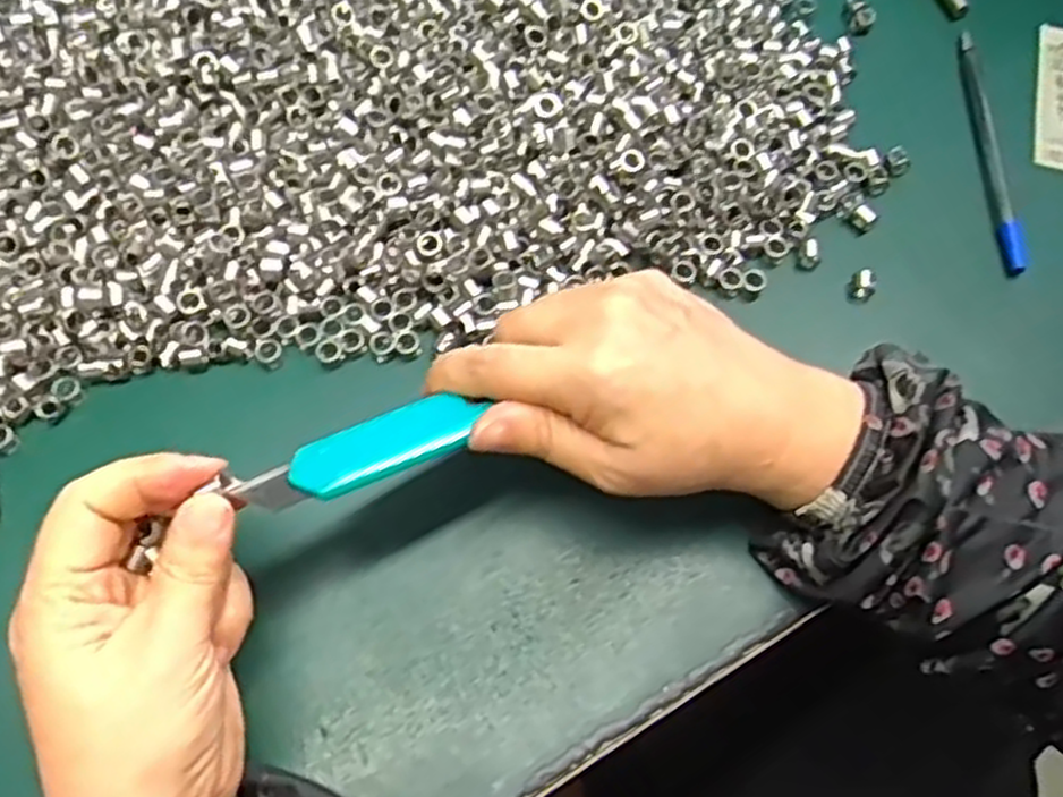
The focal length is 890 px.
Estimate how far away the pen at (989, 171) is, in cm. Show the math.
Opposite edges: (959, 34), (1019, 277)
True size across the line of sight ≈ 11.7 cm
Size in the image = √((1019 - 959)² + (277 - 34)²) = 250 px
Depth = focal length · true size / size in the image = 890 · 11.7 / 250 = 41.7 cm
